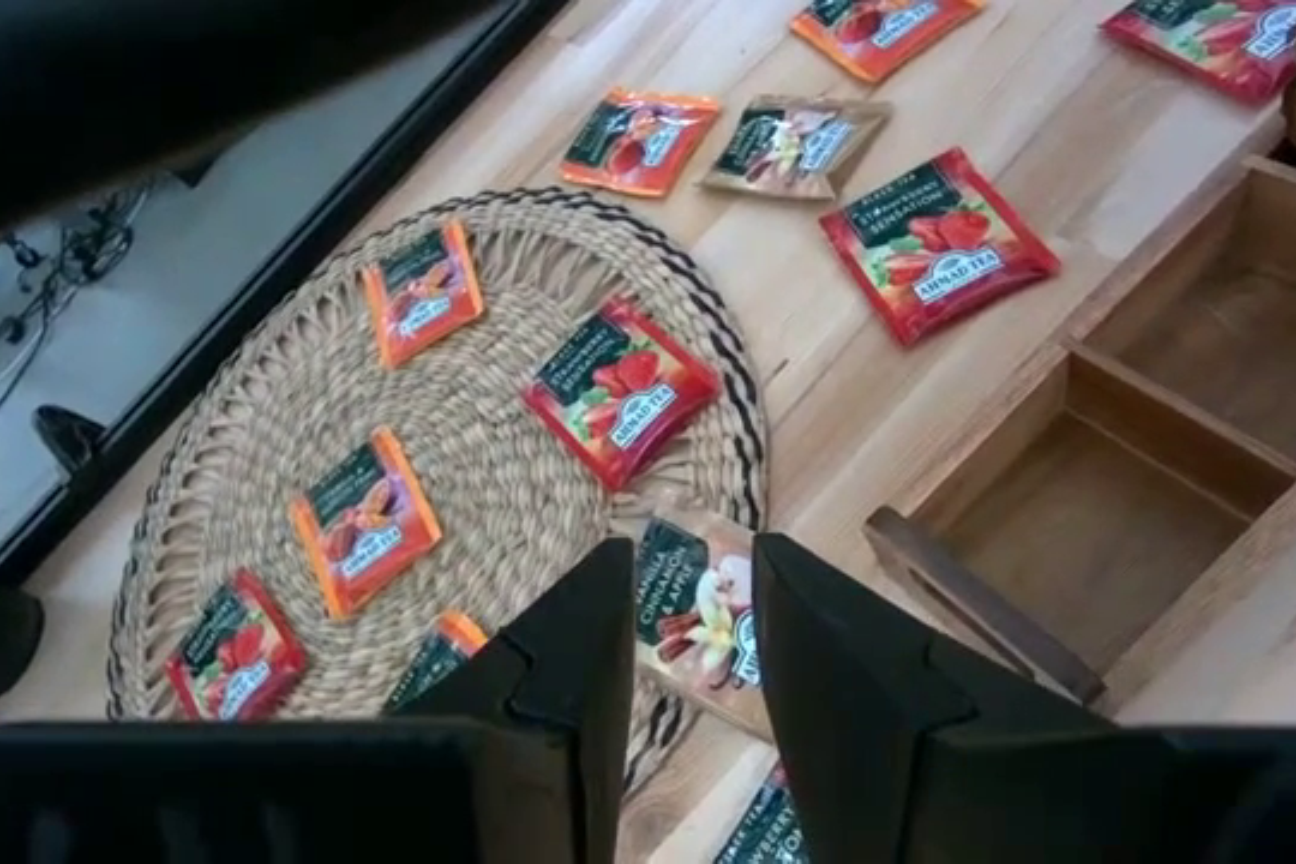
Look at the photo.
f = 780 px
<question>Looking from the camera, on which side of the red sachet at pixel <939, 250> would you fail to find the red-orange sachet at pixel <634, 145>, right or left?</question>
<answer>Right.</answer>
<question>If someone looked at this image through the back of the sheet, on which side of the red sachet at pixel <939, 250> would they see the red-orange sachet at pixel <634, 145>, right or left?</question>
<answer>Right.</answer>
